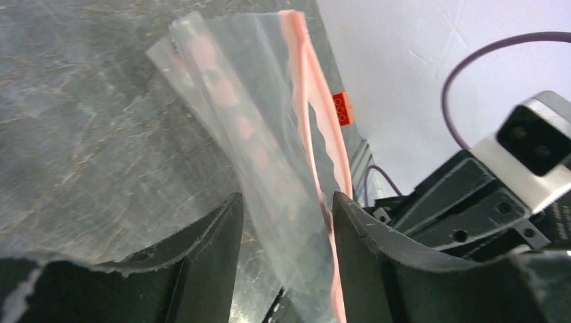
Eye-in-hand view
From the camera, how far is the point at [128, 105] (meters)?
0.227

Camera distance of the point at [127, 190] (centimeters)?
21.6

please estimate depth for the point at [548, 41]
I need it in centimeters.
51.8

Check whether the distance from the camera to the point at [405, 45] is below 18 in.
no

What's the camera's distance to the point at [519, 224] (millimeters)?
181

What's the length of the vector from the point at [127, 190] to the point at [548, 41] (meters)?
0.704

